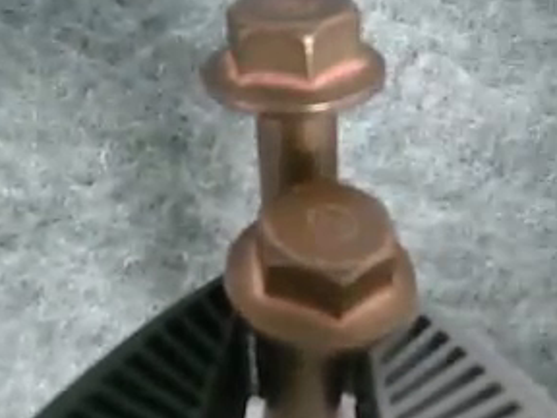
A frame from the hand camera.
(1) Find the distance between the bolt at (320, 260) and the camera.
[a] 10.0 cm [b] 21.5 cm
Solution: [a] 10.0 cm
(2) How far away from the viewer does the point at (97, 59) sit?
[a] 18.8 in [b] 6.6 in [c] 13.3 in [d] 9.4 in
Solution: [b] 6.6 in
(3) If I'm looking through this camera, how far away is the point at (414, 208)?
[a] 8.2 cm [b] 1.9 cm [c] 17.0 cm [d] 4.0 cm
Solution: [c] 17.0 cm
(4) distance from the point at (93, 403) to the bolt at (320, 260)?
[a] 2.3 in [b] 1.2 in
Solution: [b] 1.2 in
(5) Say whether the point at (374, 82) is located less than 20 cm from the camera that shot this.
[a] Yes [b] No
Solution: [a] Yes
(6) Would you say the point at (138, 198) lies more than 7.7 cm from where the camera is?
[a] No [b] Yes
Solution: [b] Yes
